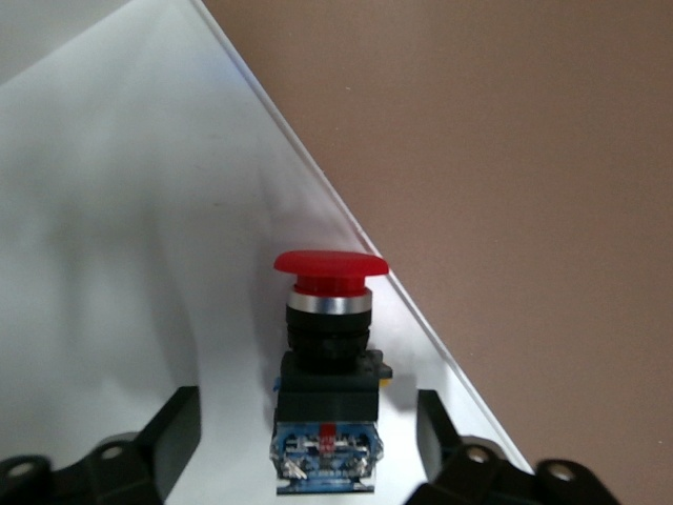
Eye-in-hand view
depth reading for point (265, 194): 16.6cm
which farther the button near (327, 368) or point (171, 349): point (171, 349)
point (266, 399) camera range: 16.6cm
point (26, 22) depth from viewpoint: 15.3cm
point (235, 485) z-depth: 16.8cm
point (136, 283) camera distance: 16.4cm
